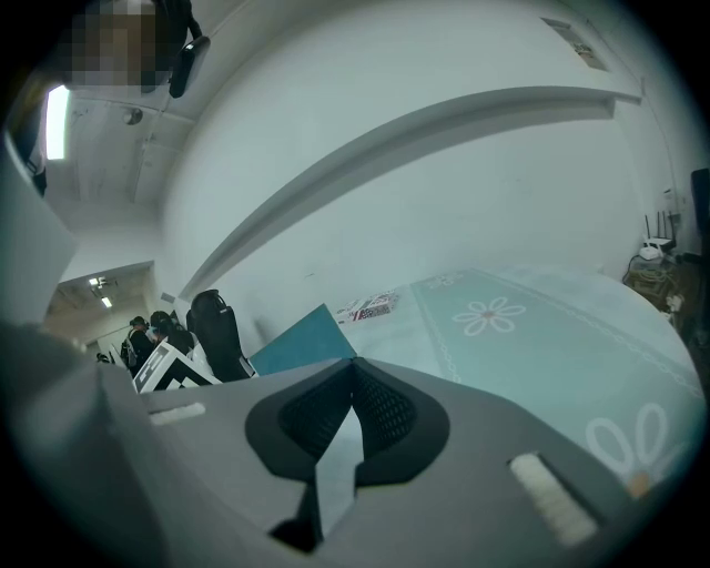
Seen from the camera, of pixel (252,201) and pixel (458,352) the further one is pixel (252,201).
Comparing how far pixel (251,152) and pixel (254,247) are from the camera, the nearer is pixel (251,152).
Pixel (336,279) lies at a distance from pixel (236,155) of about 111.6 cm.
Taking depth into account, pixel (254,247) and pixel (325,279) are 64.7 cm apart.
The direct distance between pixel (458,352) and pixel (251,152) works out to 138.4 cm.
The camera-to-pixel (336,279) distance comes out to 99.2 cm.
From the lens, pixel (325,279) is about 101.7 cm away.
